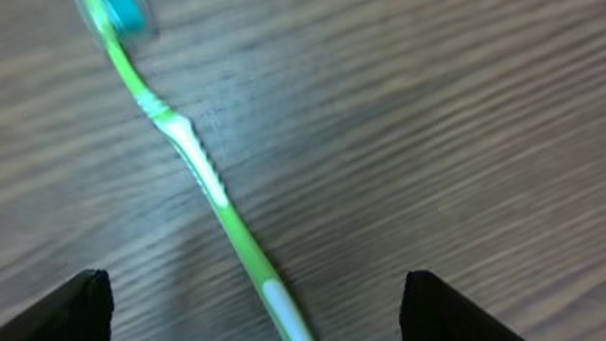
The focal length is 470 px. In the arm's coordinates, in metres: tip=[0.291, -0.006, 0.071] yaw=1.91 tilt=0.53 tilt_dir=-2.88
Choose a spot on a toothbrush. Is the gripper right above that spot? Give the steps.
Toothbrush: at (113, 7)
Going straight down, the gripper lands at: (240, 241)
Offset right in the image ~ -0.048 m
Offset up in the image ~ 0.087 m
Image right, in the arm's axes = (cos(yaw), sin(yaw)) = (cos(1.91), sin(1.91)) = (-0.333, 0.943)
Image up, in the arm's axes = (-sin(yaw), cos(yaw)) = (-0.943, -0.333)
Move = offset right * image right + offset up * image up = -0.048 * (-0.333, 0.943) + 0.087 * (-0.943, -0.333) = (-0.066, -0.074) m
Goal = tip + move = (0.291, -0.006) + (-0.066, -0.074) = (0.225, -0.080) m
Distance to move = sqrt((-0.066)**2 + (-0.074)**2) = 0.099 m
Lined up (within 0.02 m)? 0.099 >= 0.02, so no
